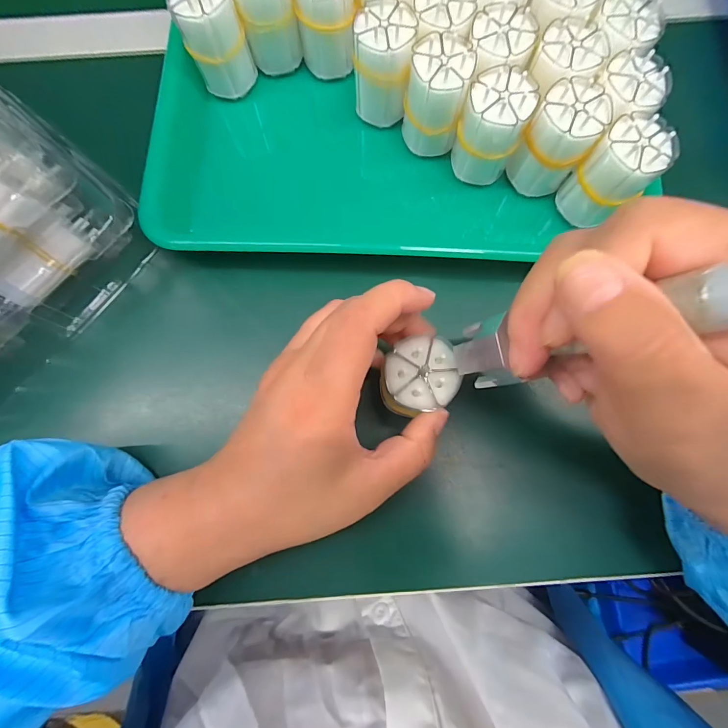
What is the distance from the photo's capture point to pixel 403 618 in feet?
0.846

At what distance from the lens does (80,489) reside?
197 millimetres

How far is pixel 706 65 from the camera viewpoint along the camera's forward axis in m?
0.299

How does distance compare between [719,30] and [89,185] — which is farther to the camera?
[719,30]

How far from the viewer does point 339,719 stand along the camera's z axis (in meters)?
0.184

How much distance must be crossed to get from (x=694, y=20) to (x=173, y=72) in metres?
0.410

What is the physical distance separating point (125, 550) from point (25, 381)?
16.0cm

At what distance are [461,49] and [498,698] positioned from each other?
337 millimetres

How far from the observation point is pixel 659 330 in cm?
9.2

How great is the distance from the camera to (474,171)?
25.2 cm

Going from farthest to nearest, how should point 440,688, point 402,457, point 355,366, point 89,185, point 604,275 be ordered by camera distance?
point 89,185, point 440,688, point 402,457, point 355,366, point 604,275

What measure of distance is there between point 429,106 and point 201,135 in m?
0.168

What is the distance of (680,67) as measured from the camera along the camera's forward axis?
0.314 meters

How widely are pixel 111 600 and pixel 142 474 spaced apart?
8.1 cm

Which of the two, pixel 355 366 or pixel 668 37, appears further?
pixel 668 37

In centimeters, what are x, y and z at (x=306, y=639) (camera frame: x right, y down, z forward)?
(-4.2, 20.0, 26.9)

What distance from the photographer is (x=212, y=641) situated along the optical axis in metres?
0.305

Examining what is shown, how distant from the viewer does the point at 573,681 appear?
0.663 feet

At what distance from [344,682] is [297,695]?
26 millimetres

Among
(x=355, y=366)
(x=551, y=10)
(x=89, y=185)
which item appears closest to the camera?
(x=355, y=366)

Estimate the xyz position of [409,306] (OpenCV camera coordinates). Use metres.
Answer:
(0.020, -0.025, 0.160)

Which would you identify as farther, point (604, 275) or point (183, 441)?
point (183, 441)

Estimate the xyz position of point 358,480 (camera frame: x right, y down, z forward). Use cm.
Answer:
(-0.2, 5.1, 16.2)
